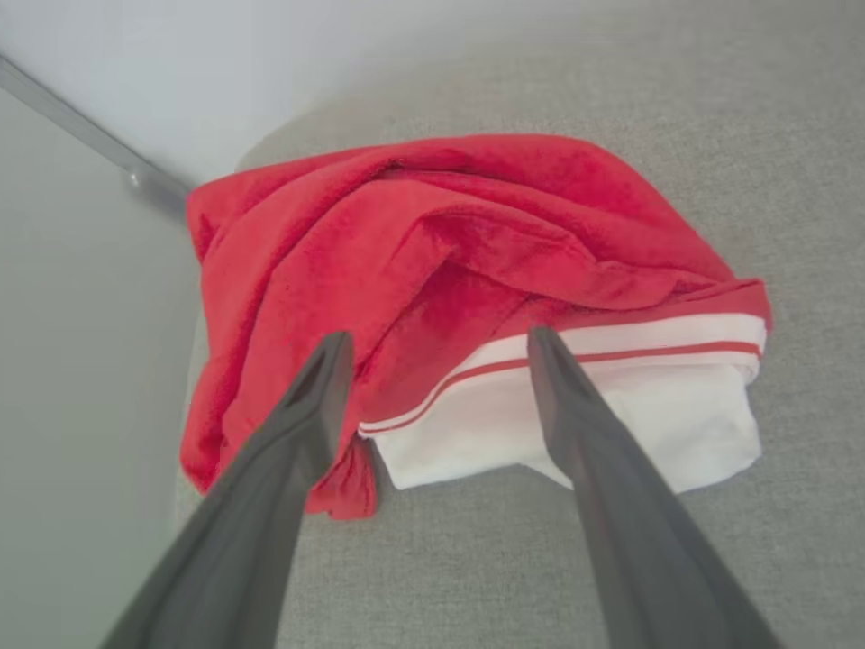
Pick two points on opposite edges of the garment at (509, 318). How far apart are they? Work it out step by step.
Physical size: about 22.6 cm
Edges: (207, 344), (767, 297)
Size in pixels = sqrt((767 - 207)^2 + (344 - 297)^2) = 562 px
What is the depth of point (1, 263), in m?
0.356
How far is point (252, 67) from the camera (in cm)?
43.3
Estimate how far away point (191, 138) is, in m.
0.508
